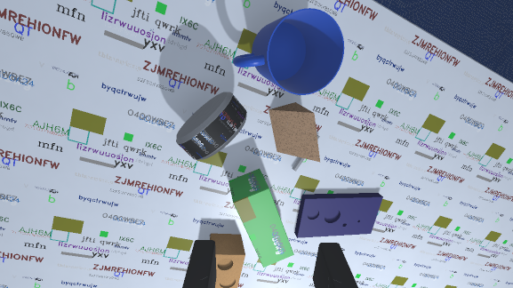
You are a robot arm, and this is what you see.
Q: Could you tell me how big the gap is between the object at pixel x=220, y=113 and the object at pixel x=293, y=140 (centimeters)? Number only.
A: 4.8
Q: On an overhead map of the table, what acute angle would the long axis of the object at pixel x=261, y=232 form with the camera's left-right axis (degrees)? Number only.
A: 71
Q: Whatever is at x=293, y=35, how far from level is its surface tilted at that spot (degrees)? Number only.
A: 0
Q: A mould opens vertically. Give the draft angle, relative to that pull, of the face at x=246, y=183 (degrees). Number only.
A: 0
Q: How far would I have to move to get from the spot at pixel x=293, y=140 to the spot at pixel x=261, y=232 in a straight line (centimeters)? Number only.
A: 13.6
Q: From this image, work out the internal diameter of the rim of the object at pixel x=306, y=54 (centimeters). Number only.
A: 7.5
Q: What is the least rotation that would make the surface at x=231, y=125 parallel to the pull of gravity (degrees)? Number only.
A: 59
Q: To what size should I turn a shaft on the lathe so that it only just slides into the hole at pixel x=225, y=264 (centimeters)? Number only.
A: 2.4
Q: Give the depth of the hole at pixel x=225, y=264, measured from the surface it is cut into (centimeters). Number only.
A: 0.6
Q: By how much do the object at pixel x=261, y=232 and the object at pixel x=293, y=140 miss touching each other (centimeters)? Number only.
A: 3.6
